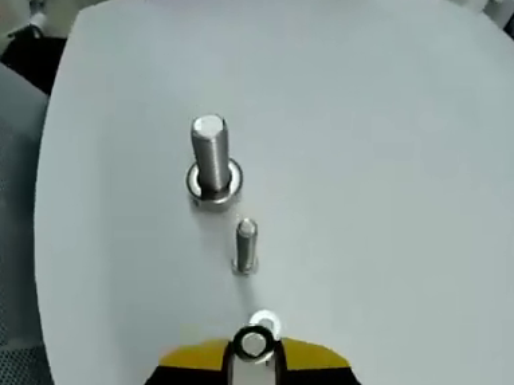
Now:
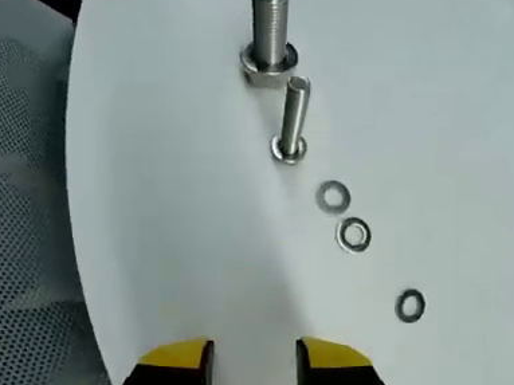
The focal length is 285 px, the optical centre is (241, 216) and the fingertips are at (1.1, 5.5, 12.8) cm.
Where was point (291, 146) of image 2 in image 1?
[246, 265]
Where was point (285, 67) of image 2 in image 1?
[230, 193]
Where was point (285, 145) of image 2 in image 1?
[240, 264]
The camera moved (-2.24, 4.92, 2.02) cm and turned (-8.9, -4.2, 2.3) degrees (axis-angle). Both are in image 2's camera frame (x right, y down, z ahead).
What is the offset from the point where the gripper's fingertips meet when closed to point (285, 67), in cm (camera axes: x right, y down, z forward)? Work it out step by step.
Same point in image 1: (230, 193)
Lens distortion: too large to triangulate
Depth: about 15.7 cm
Right of the camera: about 2.7 cm
Down from the camera: about -9.1 cm
Offset = (right, down, depth) - fingertips = (2.7, -9.1, 15.7) - (1.1, 5.5, 12.8) = (1.6, -14.6, 2.9) cm
If I closed now, would that point be between the fingertips? no
